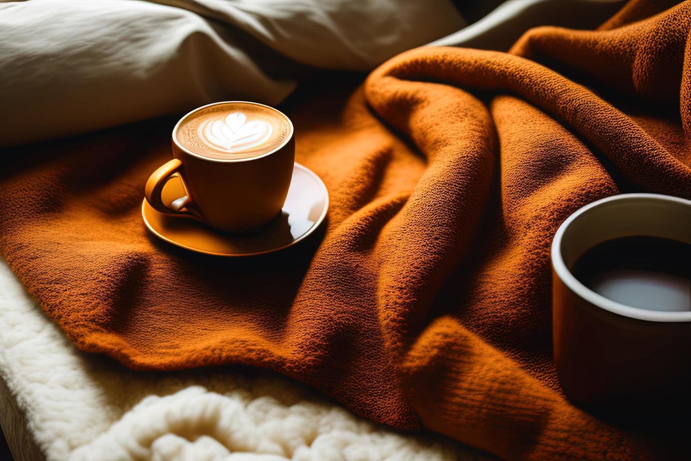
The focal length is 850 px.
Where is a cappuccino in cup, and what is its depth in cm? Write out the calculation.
Location: (228, 166)
Edge pixels: (156, 210), (292, 124)
Span in the image = √((292 - 156)² + (210 - 124)²) = 161 px
Real span ≈ 11.6 cm
Depth = focal length · real span / span in the image = 850 · 11.6 / 161 = 61.2 cm
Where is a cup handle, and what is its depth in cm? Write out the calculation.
Location: (158, 188)
Edge pixels: (156, 170), (187, 217)
Span in the image = √((187 - 156)² + (217 - 170)²) = 56 px
Real span ≈ 4.0 cm
Depth = focal length · real span / span in the image = 850 · 4.0 / 56 = 60.7 cm
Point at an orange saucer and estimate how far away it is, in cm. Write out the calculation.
Location: (259, 242)
Edge pixels: (153, 232), (327, 209)
Span in the image = √((327 - 153)² + (232 - 209)²) = 176 px
Real span ≈ 13.2 cm
Depth = focal length · real span / span in the image = 850 · 13.2 / 176 = 63.8 cm
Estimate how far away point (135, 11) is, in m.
0.742
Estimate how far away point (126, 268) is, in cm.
60.2
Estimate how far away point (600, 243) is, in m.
0.523
